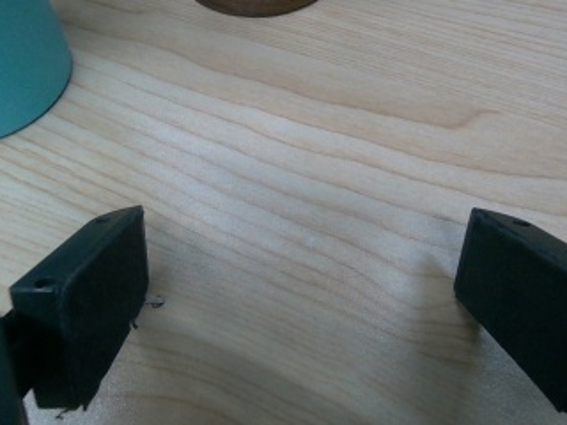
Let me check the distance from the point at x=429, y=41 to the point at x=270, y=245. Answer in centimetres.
10.2
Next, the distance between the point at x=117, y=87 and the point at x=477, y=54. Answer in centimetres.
13.1
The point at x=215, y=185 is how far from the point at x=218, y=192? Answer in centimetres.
0.3
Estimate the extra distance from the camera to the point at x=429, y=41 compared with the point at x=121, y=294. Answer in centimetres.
7.2
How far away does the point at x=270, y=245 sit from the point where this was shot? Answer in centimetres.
10.8
